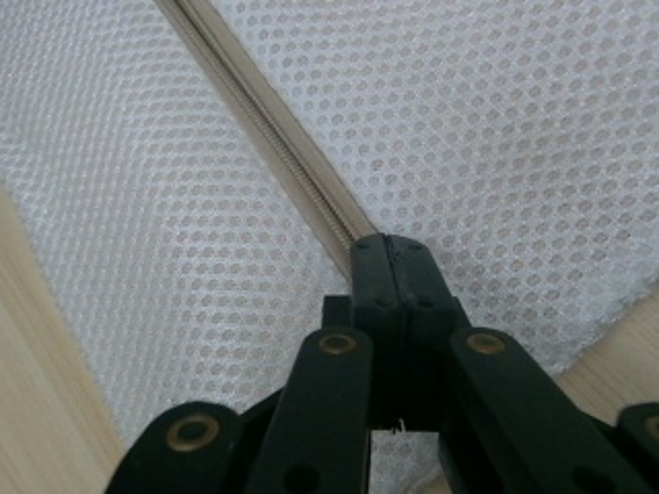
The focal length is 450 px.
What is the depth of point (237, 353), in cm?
11.1
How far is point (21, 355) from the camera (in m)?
0.141
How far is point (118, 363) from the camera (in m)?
0.132
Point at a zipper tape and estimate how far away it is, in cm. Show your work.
Location: (262, 114)
Endpoints: (251, 138), (290, 111)
Size in pixels = √((290 - 251)² + (138 - 111)²) = 47 px
Actual size ≈ 1.4 cm
Distance = focal length · actual size / size in pixels = 450 · 1.4 / 47 = 13.4 cm
